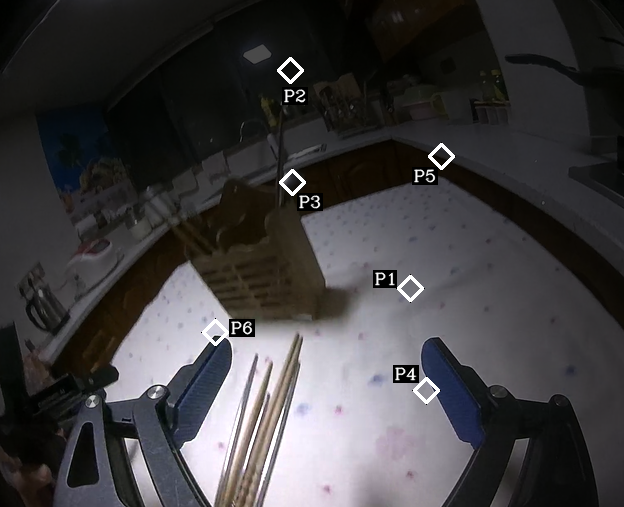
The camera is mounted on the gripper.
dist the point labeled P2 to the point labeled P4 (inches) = 81.8
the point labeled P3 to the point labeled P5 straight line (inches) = 20.3
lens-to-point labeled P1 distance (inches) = 11.1
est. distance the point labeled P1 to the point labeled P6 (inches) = 11.3
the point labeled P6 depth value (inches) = 14.2
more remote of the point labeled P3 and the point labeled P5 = point labeled P5
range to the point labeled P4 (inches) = 6.7
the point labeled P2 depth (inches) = 62.0
